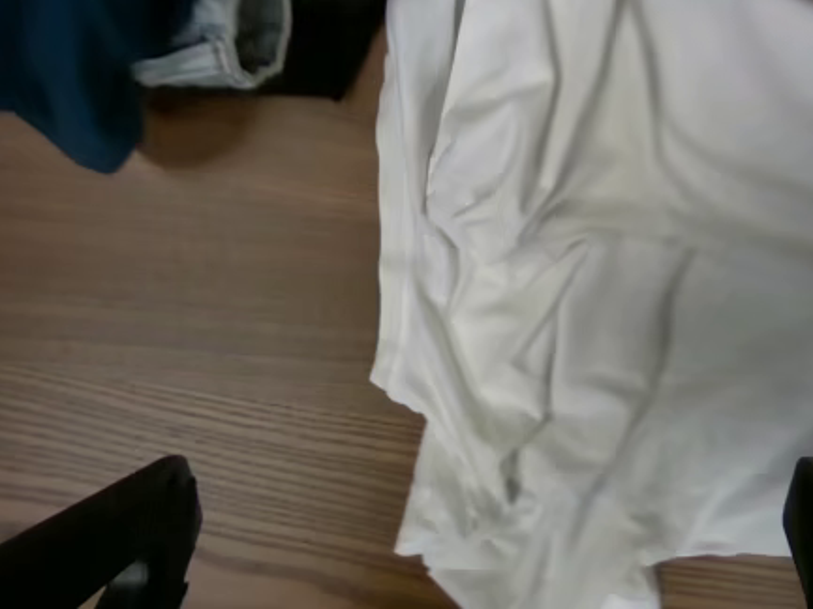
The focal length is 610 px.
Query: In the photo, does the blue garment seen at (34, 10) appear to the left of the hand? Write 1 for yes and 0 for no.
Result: 1
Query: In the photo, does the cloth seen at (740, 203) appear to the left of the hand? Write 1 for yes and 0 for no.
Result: 0
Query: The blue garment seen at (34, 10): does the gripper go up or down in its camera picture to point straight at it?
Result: up
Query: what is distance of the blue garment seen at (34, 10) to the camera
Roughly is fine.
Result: about 8 inches
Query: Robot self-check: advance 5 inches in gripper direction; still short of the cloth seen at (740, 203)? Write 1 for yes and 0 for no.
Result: 1
